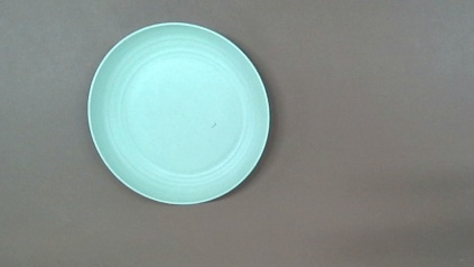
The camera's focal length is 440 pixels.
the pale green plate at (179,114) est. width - 226 mm
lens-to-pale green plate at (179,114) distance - 565 mm
